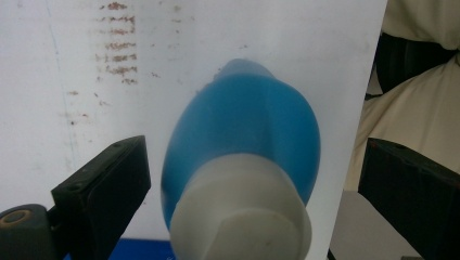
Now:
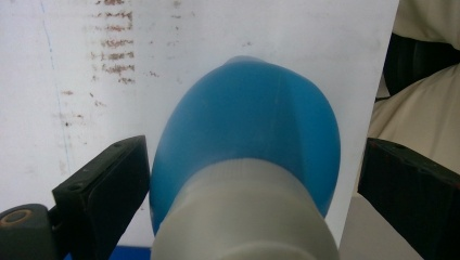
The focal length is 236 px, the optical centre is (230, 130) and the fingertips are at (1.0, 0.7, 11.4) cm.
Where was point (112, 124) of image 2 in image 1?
[116, 122]
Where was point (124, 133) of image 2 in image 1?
[127, 132]
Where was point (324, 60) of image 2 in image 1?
[317, 61]
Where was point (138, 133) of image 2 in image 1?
[138, 133]
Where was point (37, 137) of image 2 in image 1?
[44, 135]
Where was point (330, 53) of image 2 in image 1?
[322, 55]
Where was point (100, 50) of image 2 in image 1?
[104, 52]
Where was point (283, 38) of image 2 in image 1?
[278, 41]
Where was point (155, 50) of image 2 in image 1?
[157, 52]
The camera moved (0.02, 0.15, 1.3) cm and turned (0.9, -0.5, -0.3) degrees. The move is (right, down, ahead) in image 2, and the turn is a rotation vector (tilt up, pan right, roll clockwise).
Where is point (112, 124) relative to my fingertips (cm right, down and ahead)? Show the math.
In image 1: (116, 122)
Lens distortion: small
Corrected for the turn = (116, 122) rotated by (-0.9, 0.5, 0.3) degrees = (119, 125)
Shift in x = 119 - 112 = 7 px, too small to triangulate
Depth: about 23.0 cm
Right of the camera = (x - centre x) * depth / focal length = (112 - 230) * 23.0 / 236 = -11.5 cm
Down from the camera = (y - centre y) * depth / focal length = (124 - 130) * 23.0 / 236 = -0.6 cm
Offset = (right, down, depth) - fingertips = (-11.5, -0.6, 23.0) - (1.0, 0.7, 11.4) = (-12.5, -1.3, 11.6) cm
Between the fingers? no
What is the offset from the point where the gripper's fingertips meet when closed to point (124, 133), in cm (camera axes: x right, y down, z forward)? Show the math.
In image 1: (127, 132)
Lens distortion: small
Corrected for the turn = (127, 132) rotated by (-0.9, 0.5, 0.3) degrees = (129, 135)
Shift in x = 129 - 124 = 5 px, too small to triangulate
Depth: about 23.3 cm
Right of the camera = (x - centre x) * depth / focal length = (124 - 230) * 23.3 / 236 = -10.5 cm
Down from the camera = (y - centre y) * depth / focal length = (133 - 130) * 23.3 / 236 = 0.3 cm
Offset = (right, down, depth) - fingertips = (-10.5, 0.3, 23.3) - (1.0, 0.7, 11.4) = (-11.5, -0.4, 11.9) cm
Between the fingers? no
